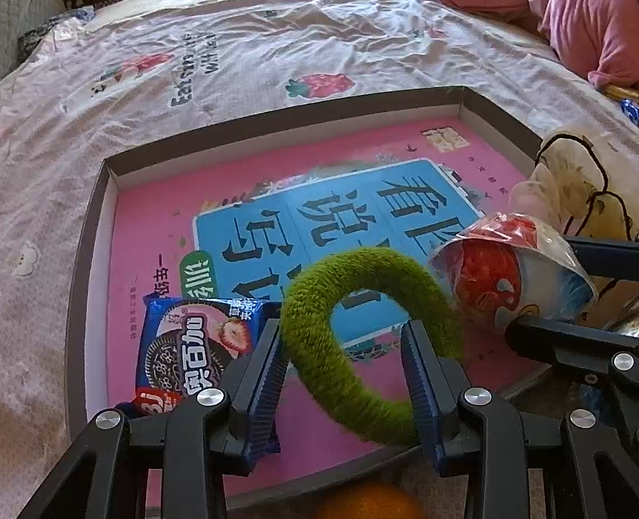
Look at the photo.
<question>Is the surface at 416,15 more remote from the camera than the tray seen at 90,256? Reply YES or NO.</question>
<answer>YES</answer>
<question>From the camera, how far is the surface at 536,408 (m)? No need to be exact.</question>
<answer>0.13 m</answer>
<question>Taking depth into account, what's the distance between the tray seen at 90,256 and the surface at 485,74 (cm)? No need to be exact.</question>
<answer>45 cm</answer>
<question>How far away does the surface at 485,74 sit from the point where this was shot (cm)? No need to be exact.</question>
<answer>37 cm</answer>
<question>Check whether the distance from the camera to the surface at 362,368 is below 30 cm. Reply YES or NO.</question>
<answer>YES</answer>
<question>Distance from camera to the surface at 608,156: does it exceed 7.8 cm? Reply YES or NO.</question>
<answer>YES</answer>
